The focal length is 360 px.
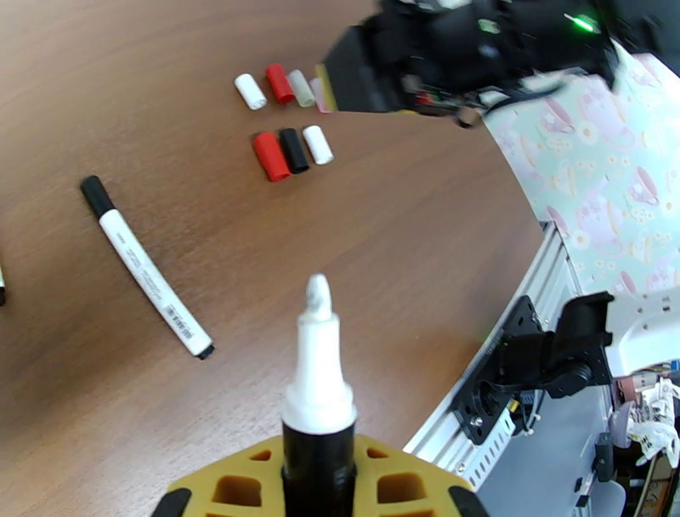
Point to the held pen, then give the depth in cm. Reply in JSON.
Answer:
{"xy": [320, 375], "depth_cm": 5.9}

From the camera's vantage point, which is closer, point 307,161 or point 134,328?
point 134,328

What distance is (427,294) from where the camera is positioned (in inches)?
12.78

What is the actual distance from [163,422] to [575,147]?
629 mm

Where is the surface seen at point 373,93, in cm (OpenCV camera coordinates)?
(2.9, -10.3, 18.9)

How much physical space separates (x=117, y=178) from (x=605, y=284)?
28.24 inches

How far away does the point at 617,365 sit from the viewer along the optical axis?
0.710 ft

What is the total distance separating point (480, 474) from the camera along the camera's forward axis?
31.1cm

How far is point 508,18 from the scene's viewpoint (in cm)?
12.7

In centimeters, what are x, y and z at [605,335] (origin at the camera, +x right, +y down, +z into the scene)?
(24.4, 5.7, 22.8)

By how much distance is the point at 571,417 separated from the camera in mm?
435

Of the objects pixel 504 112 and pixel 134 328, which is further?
pixel 504 112

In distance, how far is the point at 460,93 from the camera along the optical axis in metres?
0.17

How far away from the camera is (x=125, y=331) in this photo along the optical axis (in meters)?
0.20

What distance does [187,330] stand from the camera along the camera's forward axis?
0.21 meters

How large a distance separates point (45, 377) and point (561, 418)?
2.028 feet

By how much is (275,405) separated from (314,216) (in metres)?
0.15

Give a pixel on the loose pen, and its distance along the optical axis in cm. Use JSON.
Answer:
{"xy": [144, 272], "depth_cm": 20.1}

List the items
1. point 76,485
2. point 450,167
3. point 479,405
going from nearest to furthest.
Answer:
1. point 76,485
2. point 479,405
3. point 450,167
